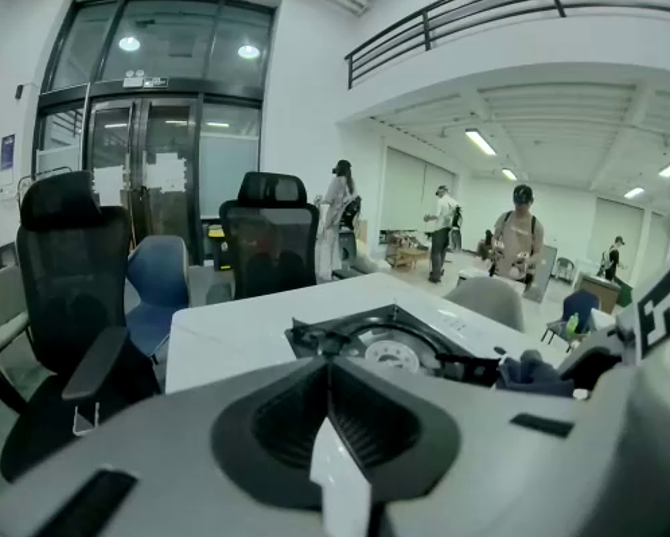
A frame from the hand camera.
**Question:** The stove at pixel <394, 347> vs the spot at pixel <378, 84>: is the first one farther from the camera? Reply YES or NO.
**Answer:** NO

**Question:** The spot at pixel <275, 260> vs the spot at pixel <213, 280>: is the first one farther from the camera? Reply YES or NO.
**Answer:** NO

**Question:** The spot at pixel <343, 120> vs the spot at pixel <458, 338>: is the first one farther from the camera? Reply YES or NO.
**Answer:** YES

